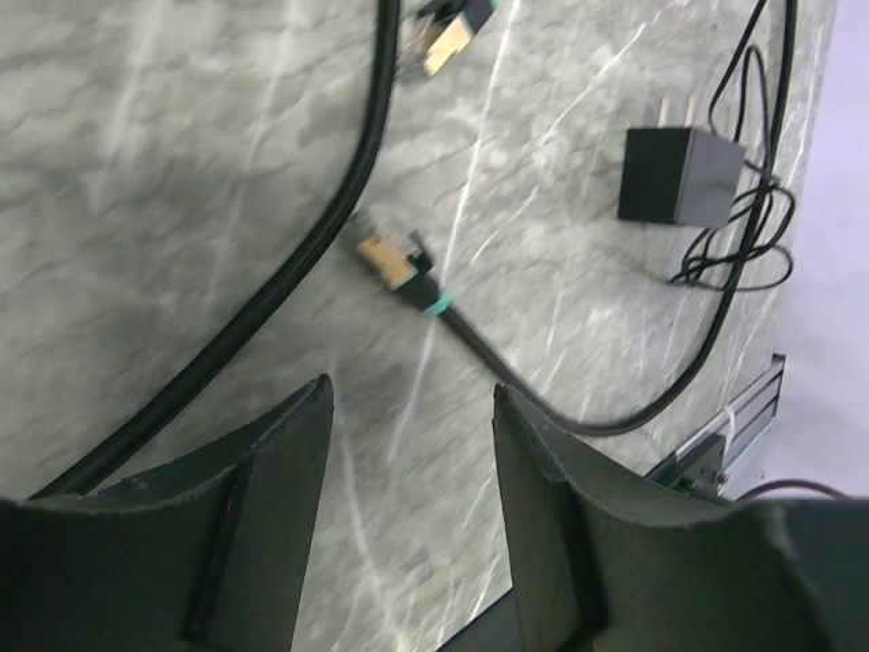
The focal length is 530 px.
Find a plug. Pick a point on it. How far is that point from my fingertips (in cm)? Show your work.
Where the fingertips would meet: at (411, 392), depth ≈ 14.9 cm
Plug: at (683, 170), depth ≈ 23.4 cm
Ahead = object depth − fingertip depth = 23.4 − 14.9 = 8.5 cm
Right of the fingertips ≈ 11.7 cm
Down from the fingertips ≈ -8.8 cm
Straight-line distance = √(ahead² + right² + down²) = √(8.5² + 11.7² + (-8.8)²) = 16.9 cm
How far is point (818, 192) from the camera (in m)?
0.510
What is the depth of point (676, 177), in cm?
23.6
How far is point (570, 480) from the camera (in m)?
0.081
